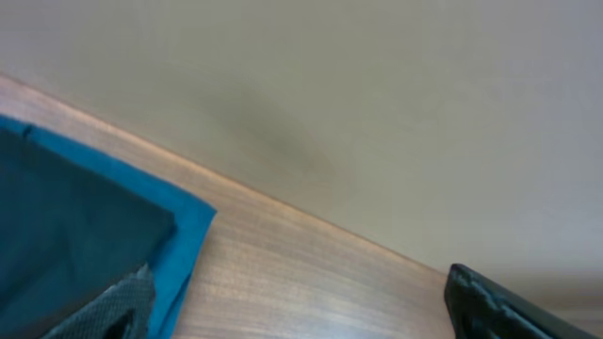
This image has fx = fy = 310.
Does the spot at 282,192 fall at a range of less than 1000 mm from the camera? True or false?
True.
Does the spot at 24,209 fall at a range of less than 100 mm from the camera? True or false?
False.
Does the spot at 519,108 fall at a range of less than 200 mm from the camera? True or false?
False.
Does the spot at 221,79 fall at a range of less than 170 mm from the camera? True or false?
False.
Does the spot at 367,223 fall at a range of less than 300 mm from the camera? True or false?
False.
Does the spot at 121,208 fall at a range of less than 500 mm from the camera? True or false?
True.
